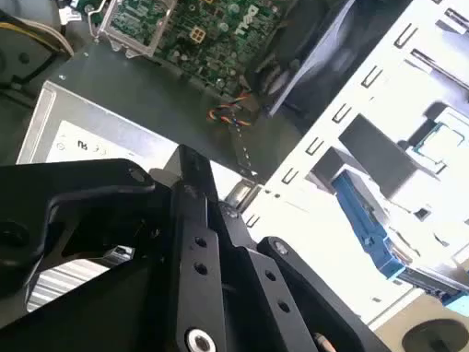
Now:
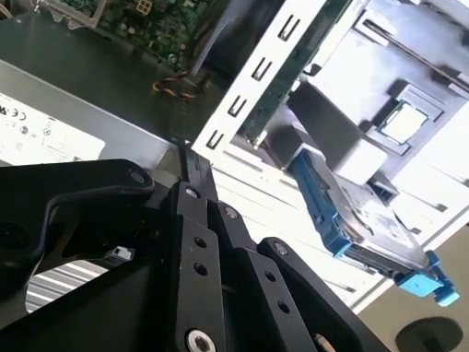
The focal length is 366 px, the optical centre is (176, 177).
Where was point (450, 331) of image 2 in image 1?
[456, 333]
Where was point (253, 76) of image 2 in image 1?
[333, 119]
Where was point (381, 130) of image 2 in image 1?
[418, 150]
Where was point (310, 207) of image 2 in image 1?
[357, 228]
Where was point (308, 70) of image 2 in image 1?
hidden
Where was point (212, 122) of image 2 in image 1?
[289, 159]
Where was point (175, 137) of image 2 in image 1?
[243, 169]
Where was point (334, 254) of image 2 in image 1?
[388, 278]
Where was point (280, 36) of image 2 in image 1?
[363, 83]
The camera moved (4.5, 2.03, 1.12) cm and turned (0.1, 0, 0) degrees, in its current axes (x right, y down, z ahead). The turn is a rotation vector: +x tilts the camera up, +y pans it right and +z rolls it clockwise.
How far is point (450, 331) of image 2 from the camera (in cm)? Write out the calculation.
In image 1: (456, 333)
Lens distortion: small
Without the rotation = (456, 333) rotated by (-0.1, 0, 0) degrees = (456, 334)
Shift in x = 456 − 450 = 6 px, too small to triangulate
Depth ≈ 183.0 cm
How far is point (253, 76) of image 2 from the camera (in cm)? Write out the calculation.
In image 1: (333, 119)
Lens distortion: small
Without the rotation = (333, 119) rotated by (-0.1, 0, 0) degrees = (333, 120)
Shift in x = 333 − 253 = 80 px
Pixels from centre = 333 − 176 = 157 px
Depth = (focal length × move right − pixels from centre × move ahead) ÷ shift = (366 × 4.5 − 157 × 1.12) ÷ 80 = (1647 − 175.84) ÷ 80 = 1471.16 ÷ 80 = 18.4 cm
